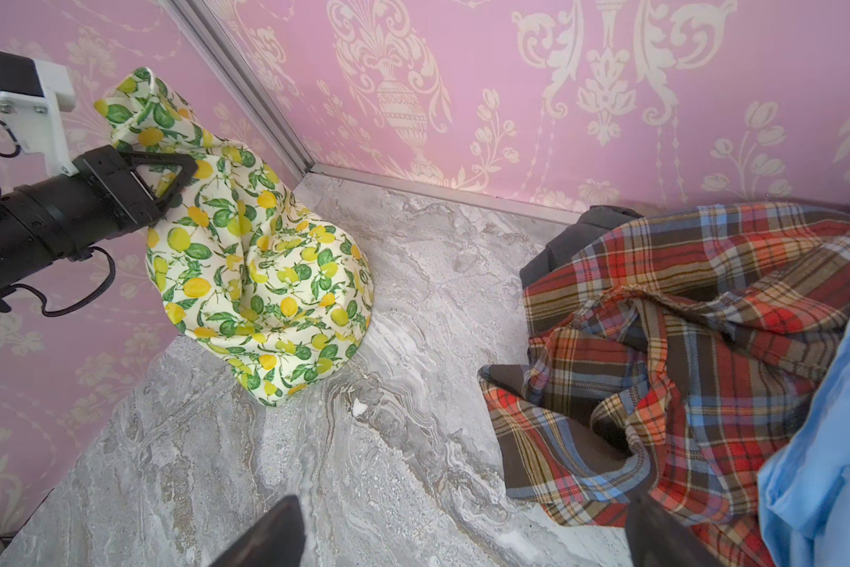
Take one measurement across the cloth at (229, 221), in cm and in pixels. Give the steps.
Real span ≈ 19.1 cm
Opposite edges: (162, 299), (273, 172)
Apparent span = √((273 - 162)² + (299 - 172)²) = 169 px
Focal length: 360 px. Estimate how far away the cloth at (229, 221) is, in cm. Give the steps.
Depth = focal length · real span / apparent span = 360 · 19.1 / 169 = 40.7 cm
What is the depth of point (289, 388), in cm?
42.5
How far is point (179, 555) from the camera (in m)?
0.41
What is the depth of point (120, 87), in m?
0.34
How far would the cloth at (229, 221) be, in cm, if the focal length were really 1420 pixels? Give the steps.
Depth = focal length · real span / apparent span = 1420 · 19.1 / 169 = 160.5 cm
